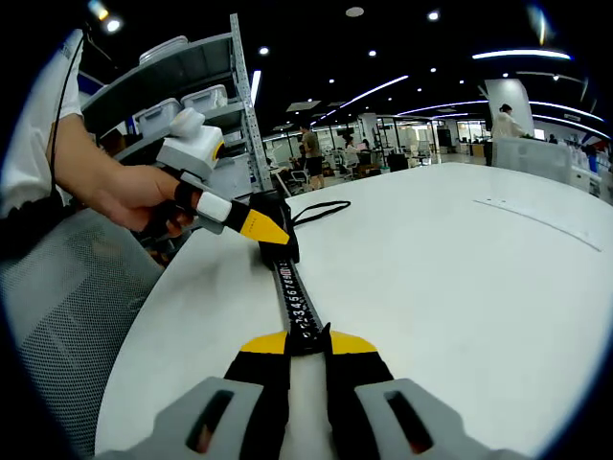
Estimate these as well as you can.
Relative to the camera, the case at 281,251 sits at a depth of 21.7 cm.
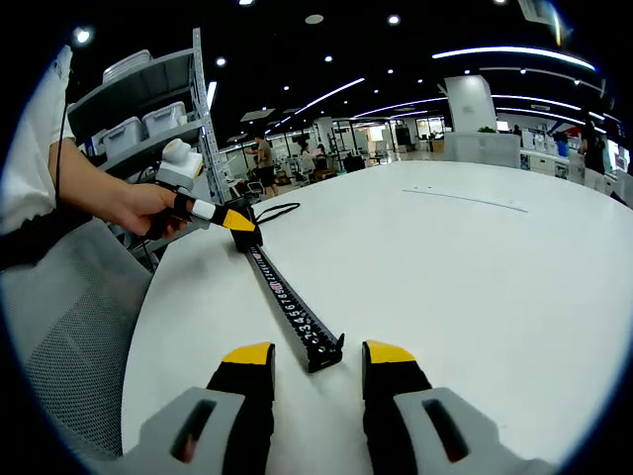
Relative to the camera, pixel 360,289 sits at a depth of 18.4 cm.
